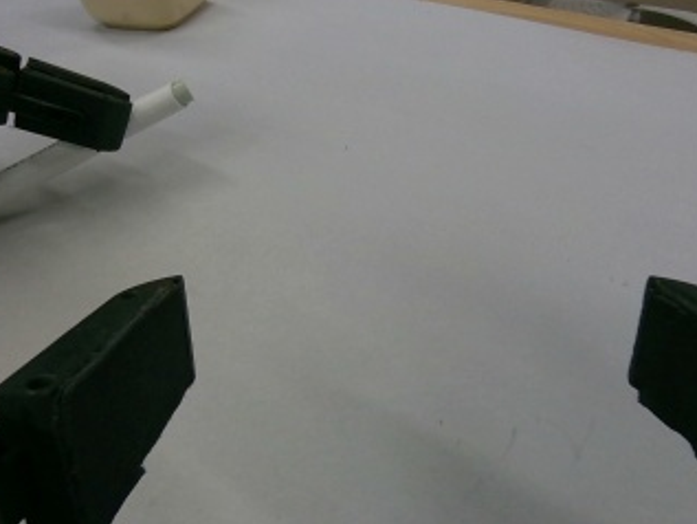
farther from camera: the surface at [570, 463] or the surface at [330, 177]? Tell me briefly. The surface at [330, 177], by depth.
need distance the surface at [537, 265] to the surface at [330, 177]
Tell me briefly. Estimated: 106 millimetres.
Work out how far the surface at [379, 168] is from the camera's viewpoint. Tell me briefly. Depth: 240 millimetres.
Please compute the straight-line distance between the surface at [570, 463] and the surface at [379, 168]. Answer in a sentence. They're about 156 millimetres apart.
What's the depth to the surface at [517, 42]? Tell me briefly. Depth: 334 millimetres.
